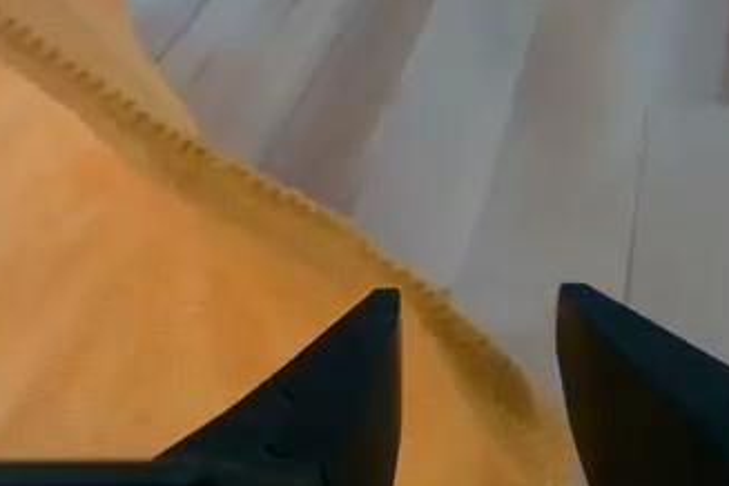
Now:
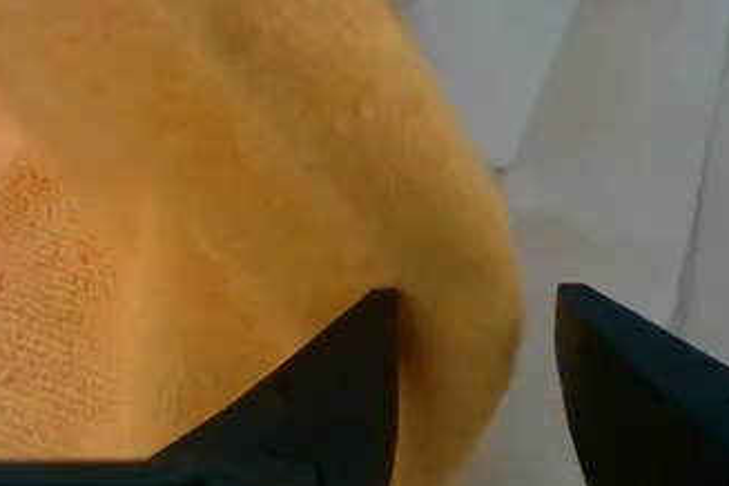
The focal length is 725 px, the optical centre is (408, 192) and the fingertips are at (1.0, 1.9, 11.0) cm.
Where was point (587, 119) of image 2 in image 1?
[521, 223]
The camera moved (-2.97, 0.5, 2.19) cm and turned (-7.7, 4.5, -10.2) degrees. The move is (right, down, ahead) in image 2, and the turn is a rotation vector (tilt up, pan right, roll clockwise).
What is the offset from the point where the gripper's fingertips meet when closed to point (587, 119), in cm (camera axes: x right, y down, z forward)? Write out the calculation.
Match in image 1: (521, 223)
Lens distortion: small
Without the rotation = (521, 223) rotated by (7.7, -4.5, 10.2) degrees = (465, 140)
Parallax in x = 465 − 587 = -122 px
Pixels from centre = 465 − 408 = 57 px
Depth = (focal length × move right − pixels from centre × move ahead) / parallax = (725 × (-2.97) − 57 × 2.19) / (-122) = (-2153.25 − 124.83) / (-122) = -2278.08 / (-122) = 18.7 cm
Right of the camera = (x − centre x) × depth / focal length = (587 − 408) × 18.7 / 725 = 4.6 cm
Down from the camera = (y − centre y) × depth / focal length = (119 − 192) × 18.7 / 725 = -1.9 cm
From the fingertips = (right, down, depth) − fingertips = (4.6, -1.9, 18.7) − (1.0, 1.9, 11.0) = (3.6, -3.8, 7.7) cm
Between the fingers? no
